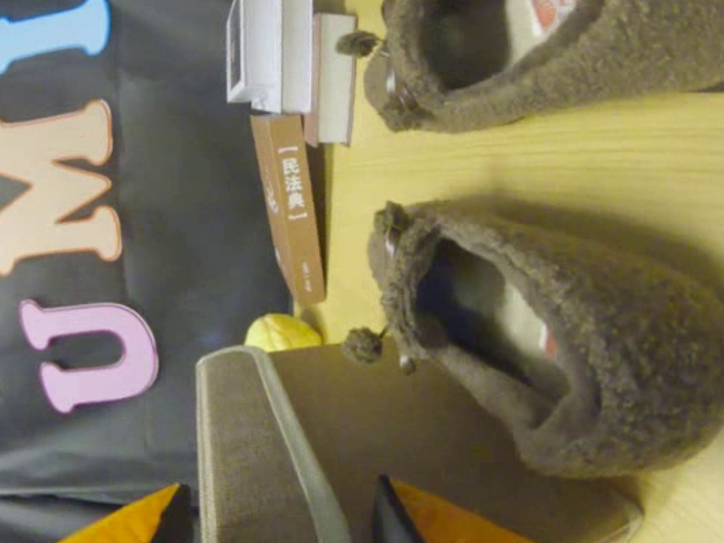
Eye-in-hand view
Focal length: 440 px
- What depth would a depth sensor at the camera report for pixel (317, 25)?
A: 0.166 m
B: 0.255 m
C: 0.391 m
D: 0.600 m
- C
- Which of the two, pixel (630, 121) or pixel (227, 159), is further from the camera?
A: pixel (630, 121)
B: pixel (227, 159)
- B
- Which one's further back, pixel (561, 200) or pixel (194, 255)?
A: pixel (561, 200)
B: pixel (194, 255)
- B
- How far is pixel (630, 121) to pixel (561, 200)?
A: 0.032 m
B: 0.063 m
- B
- Would you say pixel (193, 211) or pixel (477, 530) is farther from the camera?
A: pixel (477, 530)
B: pixel (193, 211)
- B
- Measure how far pixel (193, 211) and pixel (317, 25) are from each other.
A: 0.940 m
B: 0.572 m
C: 1.543 m
D: 0.348 m
- B
